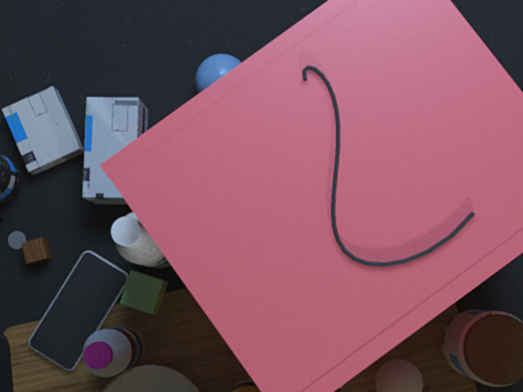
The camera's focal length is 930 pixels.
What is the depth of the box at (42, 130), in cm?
117.2
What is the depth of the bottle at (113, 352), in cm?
107.5
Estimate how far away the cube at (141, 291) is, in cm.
116.8
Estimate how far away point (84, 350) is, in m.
1.062
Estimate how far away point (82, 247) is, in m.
1.191
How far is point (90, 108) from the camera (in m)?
1.133
